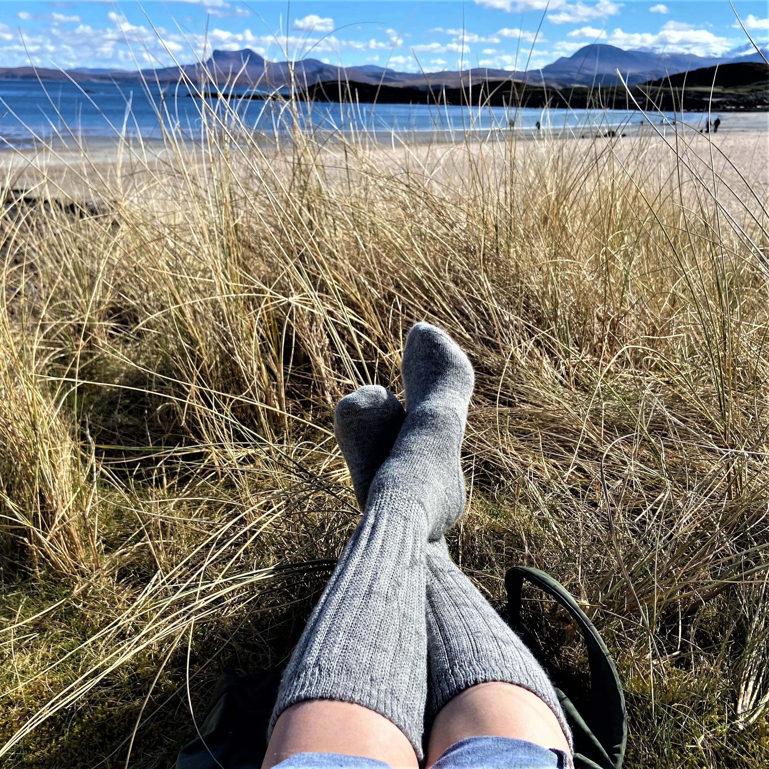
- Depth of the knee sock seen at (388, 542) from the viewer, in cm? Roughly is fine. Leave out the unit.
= 83
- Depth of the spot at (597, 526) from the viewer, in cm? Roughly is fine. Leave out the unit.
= 94
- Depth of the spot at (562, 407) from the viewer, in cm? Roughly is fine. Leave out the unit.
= 115
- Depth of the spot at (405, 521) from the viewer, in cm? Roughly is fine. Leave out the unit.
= 86
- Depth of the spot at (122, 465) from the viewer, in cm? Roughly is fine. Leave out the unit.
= 124
